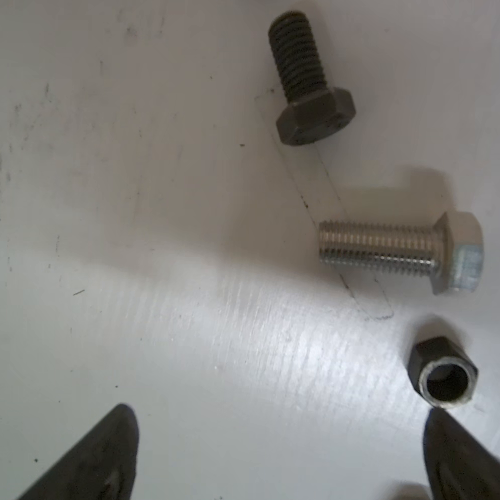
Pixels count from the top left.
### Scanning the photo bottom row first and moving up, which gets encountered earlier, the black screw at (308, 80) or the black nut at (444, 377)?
the black nut

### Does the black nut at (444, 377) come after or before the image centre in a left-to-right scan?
after

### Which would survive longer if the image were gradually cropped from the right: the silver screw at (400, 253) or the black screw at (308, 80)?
the black screw

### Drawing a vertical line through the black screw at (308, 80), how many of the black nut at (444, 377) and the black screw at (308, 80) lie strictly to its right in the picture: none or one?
one

